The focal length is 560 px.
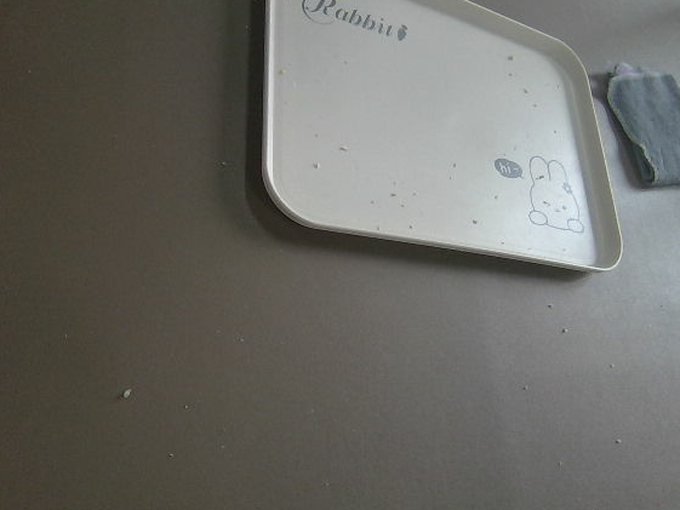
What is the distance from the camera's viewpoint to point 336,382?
0.315 m

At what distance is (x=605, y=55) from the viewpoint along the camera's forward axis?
1.828 feet

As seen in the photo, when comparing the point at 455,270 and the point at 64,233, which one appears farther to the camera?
the point at 455,270

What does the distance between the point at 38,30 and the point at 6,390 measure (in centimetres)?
18.5

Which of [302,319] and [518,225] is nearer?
[302,319]

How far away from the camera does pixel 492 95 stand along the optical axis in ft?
1.484

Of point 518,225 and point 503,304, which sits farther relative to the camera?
point 518,225

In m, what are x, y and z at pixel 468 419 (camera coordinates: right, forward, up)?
(0.079, 0.348, -0.102)

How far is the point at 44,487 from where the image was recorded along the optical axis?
239mm

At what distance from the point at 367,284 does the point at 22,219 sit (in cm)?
18.6

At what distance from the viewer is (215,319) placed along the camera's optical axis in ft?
0.967

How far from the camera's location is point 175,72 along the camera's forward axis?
328 millimetres

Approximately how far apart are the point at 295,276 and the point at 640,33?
51.9 cm

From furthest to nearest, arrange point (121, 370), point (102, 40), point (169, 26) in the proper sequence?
point (169, 26) → point (102, 40) → point (121, 370)

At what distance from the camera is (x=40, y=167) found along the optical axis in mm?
278

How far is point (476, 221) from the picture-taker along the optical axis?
0.401 meters

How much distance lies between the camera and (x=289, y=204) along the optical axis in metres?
0.333

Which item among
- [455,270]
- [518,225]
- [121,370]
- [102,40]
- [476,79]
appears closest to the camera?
[121,370]

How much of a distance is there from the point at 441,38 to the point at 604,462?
1.108 feet

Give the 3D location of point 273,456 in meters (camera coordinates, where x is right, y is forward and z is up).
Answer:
(-0.034, 0.287, -0.102)

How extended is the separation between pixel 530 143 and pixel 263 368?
0.959ft

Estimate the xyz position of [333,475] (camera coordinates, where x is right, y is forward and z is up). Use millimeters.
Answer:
(-3, 298, -116)

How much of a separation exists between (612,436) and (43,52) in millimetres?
435
